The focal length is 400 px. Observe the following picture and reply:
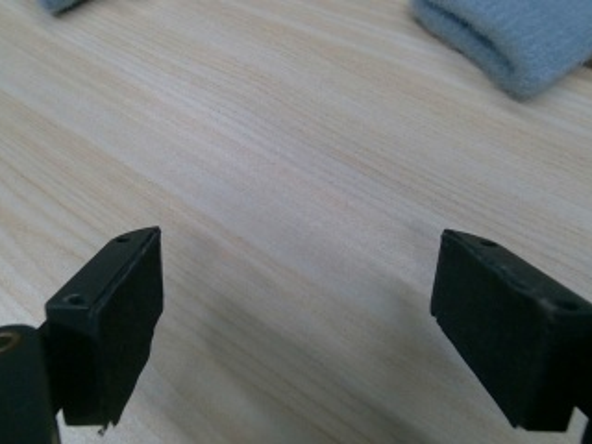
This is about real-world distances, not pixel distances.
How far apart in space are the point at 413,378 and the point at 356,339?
0.02 metres

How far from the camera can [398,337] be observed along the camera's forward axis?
111 mm

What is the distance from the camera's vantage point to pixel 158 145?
134 mm

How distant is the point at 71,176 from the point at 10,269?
35mm

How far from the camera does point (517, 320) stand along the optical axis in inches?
2.83

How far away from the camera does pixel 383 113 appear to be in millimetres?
137

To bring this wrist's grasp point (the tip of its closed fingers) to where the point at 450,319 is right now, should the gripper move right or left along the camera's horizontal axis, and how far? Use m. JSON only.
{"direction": "right", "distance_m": 0.037}

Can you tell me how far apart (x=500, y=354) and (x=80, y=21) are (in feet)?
0.60

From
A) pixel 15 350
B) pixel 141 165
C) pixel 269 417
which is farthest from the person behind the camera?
pixel 141 165

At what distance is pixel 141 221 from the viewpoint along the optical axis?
0.12 m

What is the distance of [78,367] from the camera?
61mm

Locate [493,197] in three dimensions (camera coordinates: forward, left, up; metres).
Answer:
(0.126, -0.058, 0.007)

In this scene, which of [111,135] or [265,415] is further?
[111,135]

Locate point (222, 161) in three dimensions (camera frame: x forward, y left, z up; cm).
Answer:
(13.1, 2.4, 2.0)

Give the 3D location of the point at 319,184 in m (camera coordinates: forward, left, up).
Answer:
(0.128, -0.007, 0.012)

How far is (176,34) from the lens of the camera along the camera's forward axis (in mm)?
152

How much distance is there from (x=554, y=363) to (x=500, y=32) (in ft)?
0.36

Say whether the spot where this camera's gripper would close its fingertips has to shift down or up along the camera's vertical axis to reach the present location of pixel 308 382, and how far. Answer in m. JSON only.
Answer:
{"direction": "down", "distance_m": 0.034}

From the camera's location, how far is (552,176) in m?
0.13

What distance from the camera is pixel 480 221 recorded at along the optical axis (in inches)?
4.84

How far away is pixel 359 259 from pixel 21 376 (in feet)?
0.29

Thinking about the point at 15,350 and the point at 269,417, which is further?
the point at 269,417

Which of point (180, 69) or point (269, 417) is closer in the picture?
point (269, 417)

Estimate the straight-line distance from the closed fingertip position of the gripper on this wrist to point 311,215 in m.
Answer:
0.02

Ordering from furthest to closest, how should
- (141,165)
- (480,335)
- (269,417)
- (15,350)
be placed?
1. (141,165)
2. (269,417)
3. (480,335)
4. (15,350)

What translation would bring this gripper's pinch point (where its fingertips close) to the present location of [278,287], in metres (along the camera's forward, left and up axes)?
(0.003, 0.003, -0.010)
